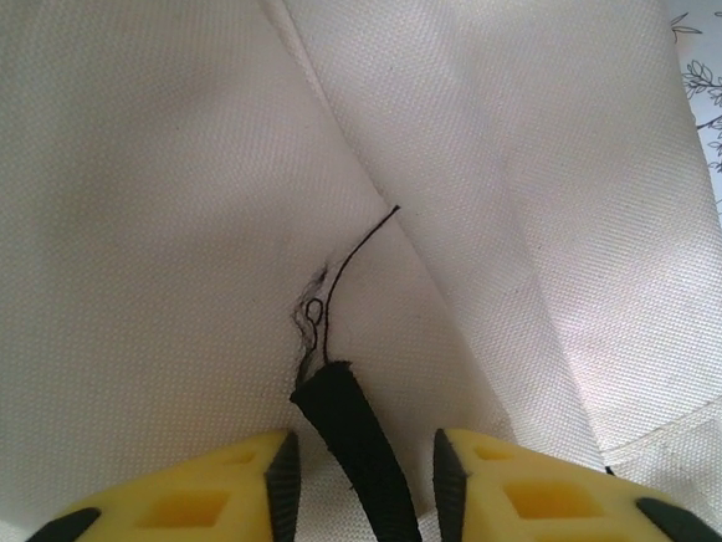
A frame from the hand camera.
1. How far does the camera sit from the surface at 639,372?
12.2 cm
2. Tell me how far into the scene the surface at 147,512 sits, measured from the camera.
6.4 cm
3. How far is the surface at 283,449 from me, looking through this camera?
8.2 cm
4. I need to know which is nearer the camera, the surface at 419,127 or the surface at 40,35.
the surface at 40,35
